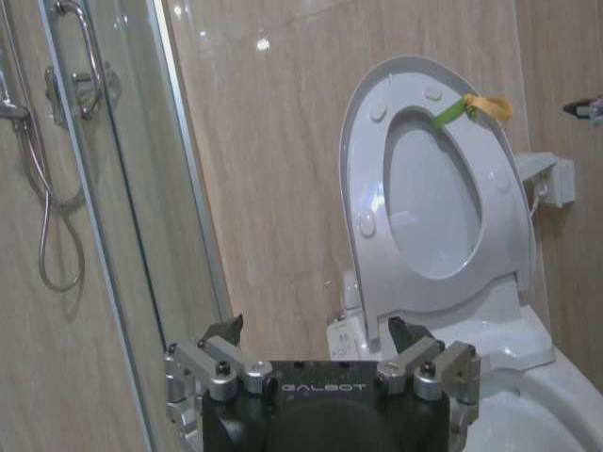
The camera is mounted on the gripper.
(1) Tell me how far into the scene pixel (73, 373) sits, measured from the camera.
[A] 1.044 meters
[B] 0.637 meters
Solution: A
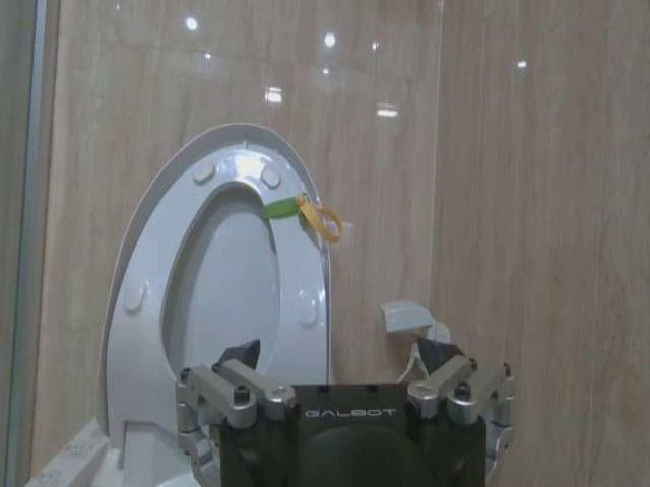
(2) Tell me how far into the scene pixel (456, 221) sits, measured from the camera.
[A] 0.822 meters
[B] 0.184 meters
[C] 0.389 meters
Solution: A
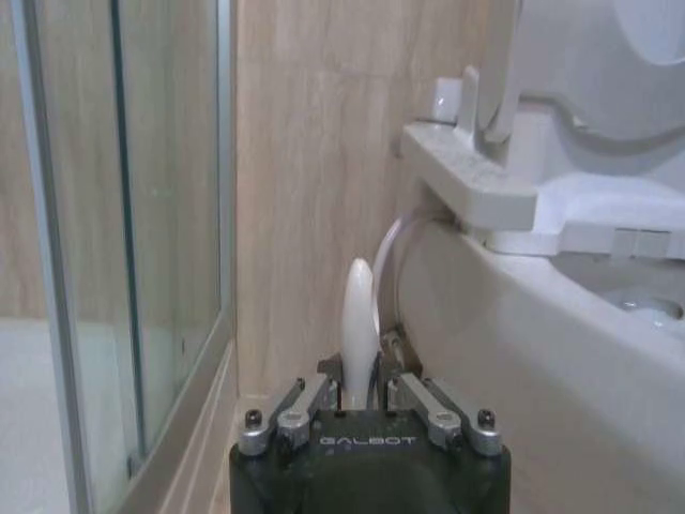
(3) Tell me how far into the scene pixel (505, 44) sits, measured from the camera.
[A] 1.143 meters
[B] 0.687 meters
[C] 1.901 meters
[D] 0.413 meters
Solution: D
